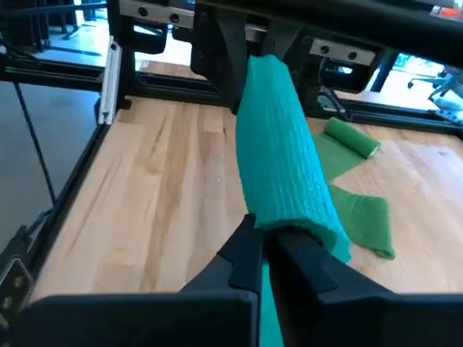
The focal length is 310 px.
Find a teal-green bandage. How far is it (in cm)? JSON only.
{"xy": [286, 197], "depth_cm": 9.5}
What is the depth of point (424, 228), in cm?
44.0
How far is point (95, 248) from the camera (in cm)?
33.1
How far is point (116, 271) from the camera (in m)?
0.315
